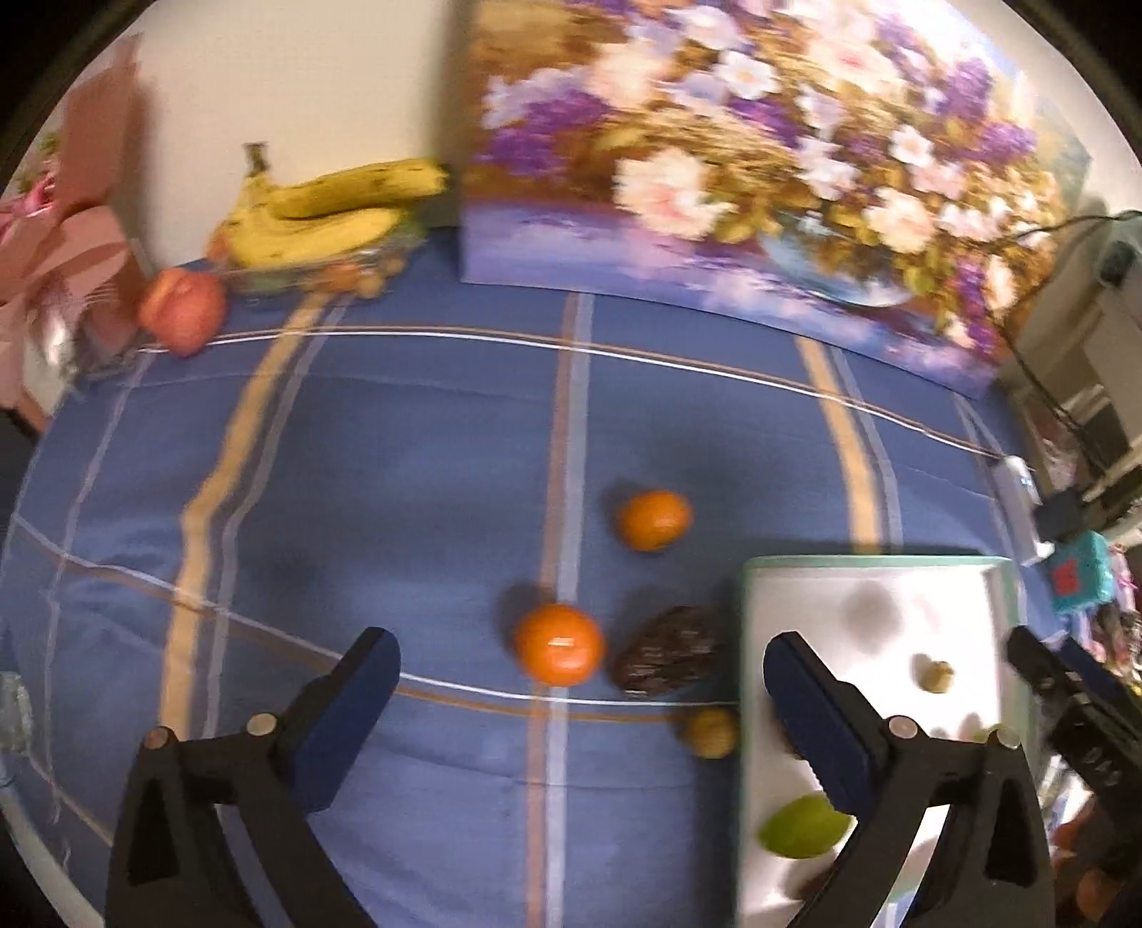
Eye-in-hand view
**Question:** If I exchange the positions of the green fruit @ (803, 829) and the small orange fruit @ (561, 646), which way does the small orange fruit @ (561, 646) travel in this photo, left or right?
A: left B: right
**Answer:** B

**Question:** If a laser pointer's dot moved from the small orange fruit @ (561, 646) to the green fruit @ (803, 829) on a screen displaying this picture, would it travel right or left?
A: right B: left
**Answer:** A

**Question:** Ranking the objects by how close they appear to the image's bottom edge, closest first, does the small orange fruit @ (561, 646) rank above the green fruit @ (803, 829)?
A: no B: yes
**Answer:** A

